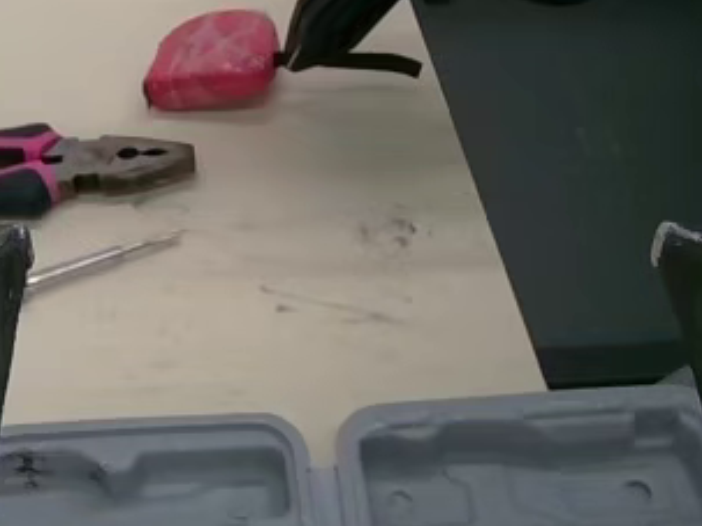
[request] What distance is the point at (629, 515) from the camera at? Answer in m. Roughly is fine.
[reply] 0.28 m
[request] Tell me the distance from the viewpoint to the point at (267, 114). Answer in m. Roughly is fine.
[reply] 0.41 m
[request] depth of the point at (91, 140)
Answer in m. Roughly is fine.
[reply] 0.39 m
